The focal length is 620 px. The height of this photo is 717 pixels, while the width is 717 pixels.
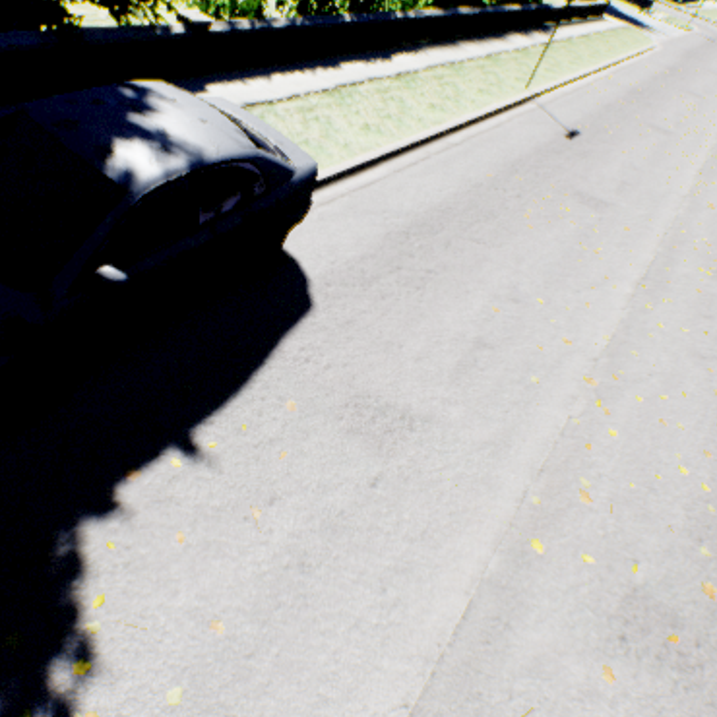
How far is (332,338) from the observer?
645 cm

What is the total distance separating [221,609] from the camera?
4.16 m

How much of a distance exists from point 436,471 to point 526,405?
1.58m

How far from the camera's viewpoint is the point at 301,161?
6.54 metres

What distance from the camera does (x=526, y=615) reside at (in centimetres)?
493

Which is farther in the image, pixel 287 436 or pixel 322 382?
pixel 322 382

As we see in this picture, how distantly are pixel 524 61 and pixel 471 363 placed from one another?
15.2m

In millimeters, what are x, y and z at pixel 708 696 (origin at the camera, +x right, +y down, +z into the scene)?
(2542, 2441, 4982)

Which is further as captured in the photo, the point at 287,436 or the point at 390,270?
the point at 390,270

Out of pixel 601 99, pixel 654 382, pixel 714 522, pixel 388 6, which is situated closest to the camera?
pixel 714 522

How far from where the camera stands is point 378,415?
19.3 ft

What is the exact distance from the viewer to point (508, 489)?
576 centimetres

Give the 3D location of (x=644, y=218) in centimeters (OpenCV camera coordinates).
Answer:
(541, -272, 1192)

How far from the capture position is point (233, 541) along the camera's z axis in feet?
14.8

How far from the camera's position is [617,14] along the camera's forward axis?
1404 inches

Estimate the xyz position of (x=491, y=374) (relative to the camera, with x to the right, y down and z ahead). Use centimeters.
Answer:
(142, 15, 687)

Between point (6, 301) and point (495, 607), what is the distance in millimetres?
4099

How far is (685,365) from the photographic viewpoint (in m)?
8.37

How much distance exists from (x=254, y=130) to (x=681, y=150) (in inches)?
566

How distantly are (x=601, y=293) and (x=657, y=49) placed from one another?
27.6m

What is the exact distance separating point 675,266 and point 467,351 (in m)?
5.69

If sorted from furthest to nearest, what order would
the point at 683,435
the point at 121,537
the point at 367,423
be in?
the point at 683,435 → the point at 367,423 → the point at 121,537

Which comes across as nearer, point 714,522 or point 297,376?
point 297,376
